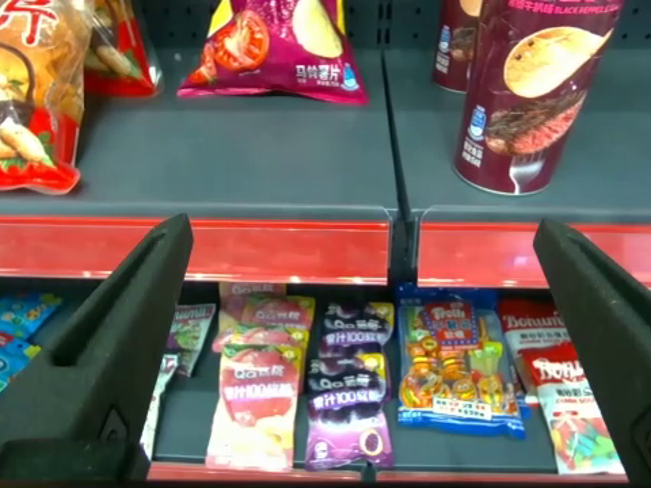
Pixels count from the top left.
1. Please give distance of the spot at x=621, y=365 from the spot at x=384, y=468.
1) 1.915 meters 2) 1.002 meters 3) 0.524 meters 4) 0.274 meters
3
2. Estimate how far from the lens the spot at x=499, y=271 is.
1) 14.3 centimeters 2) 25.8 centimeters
2
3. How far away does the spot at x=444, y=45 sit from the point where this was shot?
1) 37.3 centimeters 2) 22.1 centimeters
1
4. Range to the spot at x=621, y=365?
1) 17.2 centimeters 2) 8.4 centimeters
2
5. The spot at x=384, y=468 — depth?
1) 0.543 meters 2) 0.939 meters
1
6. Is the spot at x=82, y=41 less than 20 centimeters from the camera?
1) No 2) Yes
1
